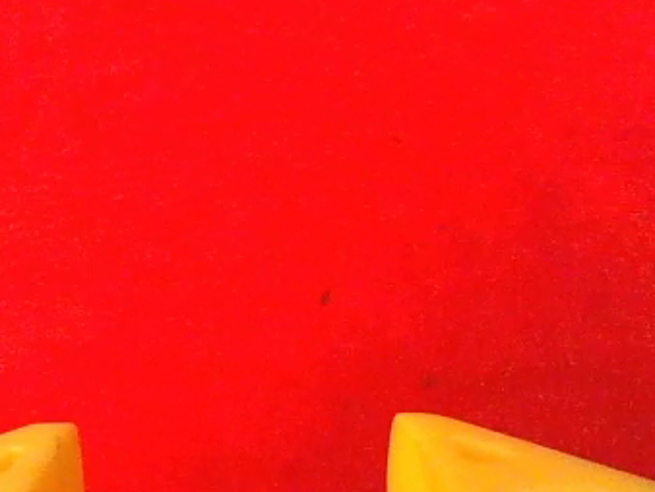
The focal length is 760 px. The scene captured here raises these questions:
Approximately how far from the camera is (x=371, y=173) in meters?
0.161

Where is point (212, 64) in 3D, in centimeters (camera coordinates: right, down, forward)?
(-2.8, -4.4, 17.9)

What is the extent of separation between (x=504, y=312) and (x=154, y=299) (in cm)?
7.4

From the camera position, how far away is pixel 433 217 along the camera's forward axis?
15.5 cm

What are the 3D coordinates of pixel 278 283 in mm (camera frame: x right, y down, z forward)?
(-11, 8, 160)

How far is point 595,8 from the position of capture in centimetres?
15.6

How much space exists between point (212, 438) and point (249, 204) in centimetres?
5.0

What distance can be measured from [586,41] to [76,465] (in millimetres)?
124

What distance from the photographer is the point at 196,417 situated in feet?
0.515

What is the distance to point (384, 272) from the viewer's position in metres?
0.154

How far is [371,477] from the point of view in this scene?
14.5 centimetres

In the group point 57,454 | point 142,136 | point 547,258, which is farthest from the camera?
point 142,136

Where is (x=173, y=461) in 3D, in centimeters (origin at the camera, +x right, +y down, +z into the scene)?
(-3.2, 4.4, 15.6)

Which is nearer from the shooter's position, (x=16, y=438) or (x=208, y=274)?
(x=16, y=438)

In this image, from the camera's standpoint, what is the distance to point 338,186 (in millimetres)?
162

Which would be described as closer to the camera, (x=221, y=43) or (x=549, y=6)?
(x=549, y=6)

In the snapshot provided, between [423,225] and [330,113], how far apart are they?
0.033 m

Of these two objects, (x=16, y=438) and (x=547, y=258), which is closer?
(x=16, y=438)

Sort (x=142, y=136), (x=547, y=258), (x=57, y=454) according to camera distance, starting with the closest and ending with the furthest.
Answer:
(x=57, y=454)
(x=547, y=258)
(x=142, y=136)

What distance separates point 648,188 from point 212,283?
8.7cm

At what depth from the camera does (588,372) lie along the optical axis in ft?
0.459

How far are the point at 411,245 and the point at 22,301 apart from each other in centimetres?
9.4

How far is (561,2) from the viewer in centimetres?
15.9
